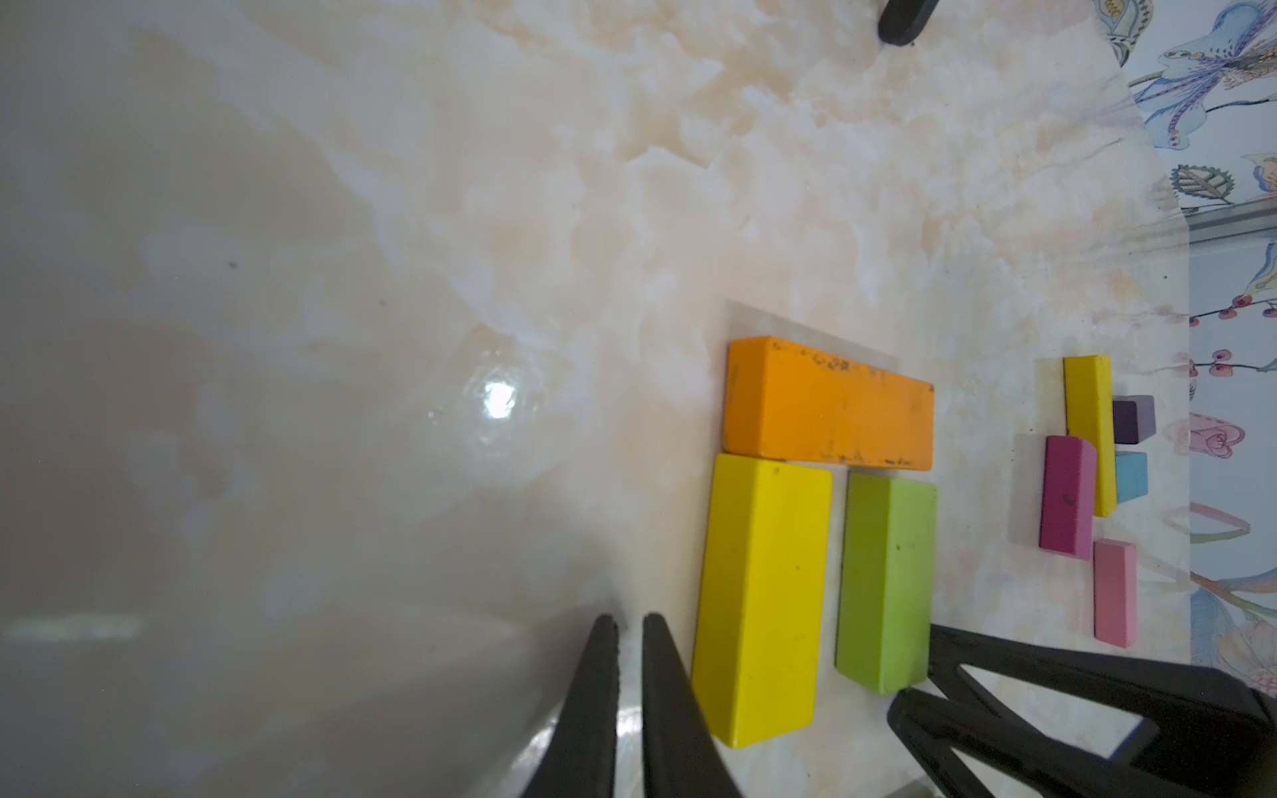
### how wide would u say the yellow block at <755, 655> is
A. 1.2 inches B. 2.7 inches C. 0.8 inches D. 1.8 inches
A.

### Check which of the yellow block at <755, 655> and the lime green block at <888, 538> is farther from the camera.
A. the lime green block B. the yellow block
A.

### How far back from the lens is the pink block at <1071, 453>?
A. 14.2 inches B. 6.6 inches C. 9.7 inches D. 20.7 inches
C.

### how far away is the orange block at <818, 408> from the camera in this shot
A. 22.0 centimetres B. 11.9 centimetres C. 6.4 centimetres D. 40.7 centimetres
B.

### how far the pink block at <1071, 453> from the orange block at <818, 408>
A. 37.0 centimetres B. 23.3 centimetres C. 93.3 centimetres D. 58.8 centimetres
B.

